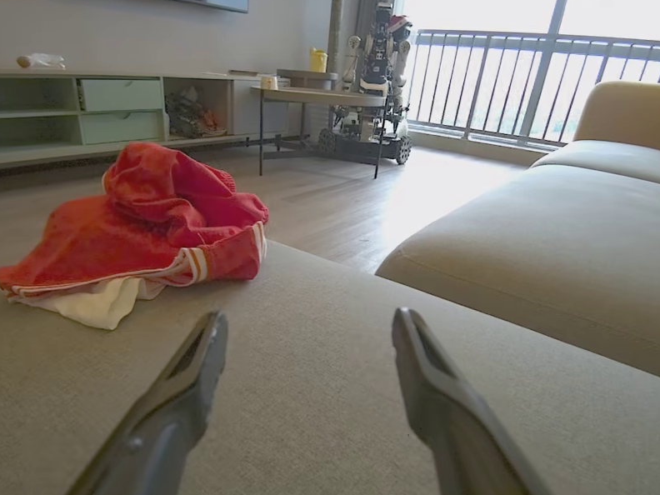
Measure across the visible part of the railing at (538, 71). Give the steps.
Actual span ≈ 78.3 cm
Opposite edges: (535, 142), (541, 33)
Span in pixels = sqrt((541 - 535)^2 + (142 - 33)^2) = 109 px
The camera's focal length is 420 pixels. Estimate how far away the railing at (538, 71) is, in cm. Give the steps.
Distance = focal length * actual span / span in pixels = 420 * 78.3 / 109 = 301.7 cm
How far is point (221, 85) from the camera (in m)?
2.463
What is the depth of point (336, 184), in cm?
225.9
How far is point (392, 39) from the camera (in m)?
2.683
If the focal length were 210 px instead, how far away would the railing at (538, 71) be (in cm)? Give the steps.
Distance = focal length * actual span / span in pixels = 210 * 78.3 / 109 = 150.9 cm
